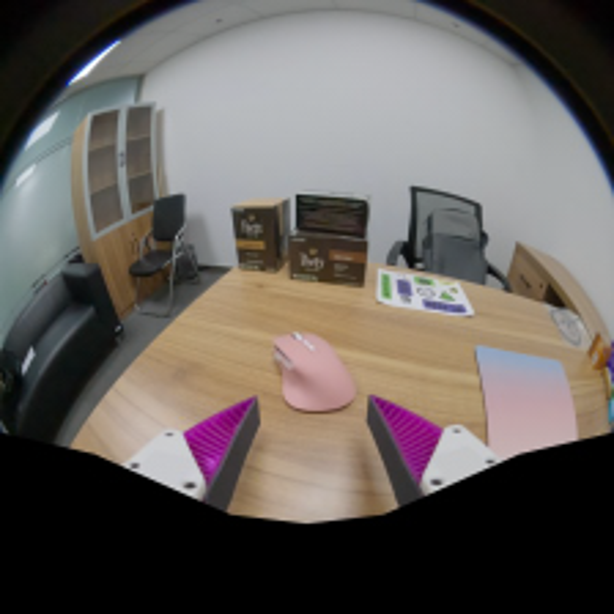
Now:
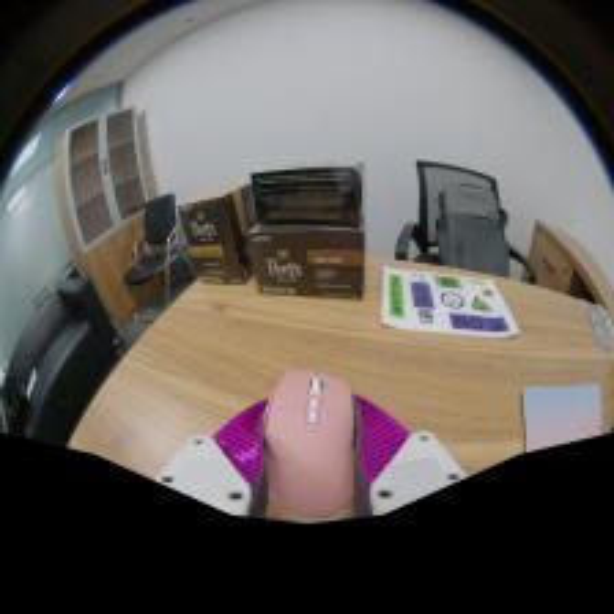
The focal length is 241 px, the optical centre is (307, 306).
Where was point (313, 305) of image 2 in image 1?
[330, 288]
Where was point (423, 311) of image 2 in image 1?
[404, 296]
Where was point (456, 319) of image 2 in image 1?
[427, 303]
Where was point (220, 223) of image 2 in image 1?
[267, 225]
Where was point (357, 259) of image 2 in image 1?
[362, 258]
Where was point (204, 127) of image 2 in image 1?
[220, 134]
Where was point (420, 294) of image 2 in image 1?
[403, 287]
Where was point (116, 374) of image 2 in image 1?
[172, 328]
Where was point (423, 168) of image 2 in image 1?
[416, 193]
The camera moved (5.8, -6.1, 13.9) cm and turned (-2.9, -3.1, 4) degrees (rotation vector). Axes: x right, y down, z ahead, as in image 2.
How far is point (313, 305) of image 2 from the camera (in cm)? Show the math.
In image 1: (330, 288)
Lens distortion: small
Corrected for the turn = (330, 288) rotated by (2.9, 3.1, -4) degrees = (342, 273)
Shift in y = 273 - 305 = -32 px
Pixels from centre = 273 - 306 = -33 px
Depth = (focal length * move down - pixels from centre * move ahead) / shift = (241 * (-6.1) - (-33) * 13.9) / (-32) = (-1470.1 - (-458.7)) / (-32) = -1011.4 / (-32) = 31.6 cm
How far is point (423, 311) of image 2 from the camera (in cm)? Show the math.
In image 1: (404, 296)
Lens distortion: too large to triangulate
Estimated depth: about 28.8 cm
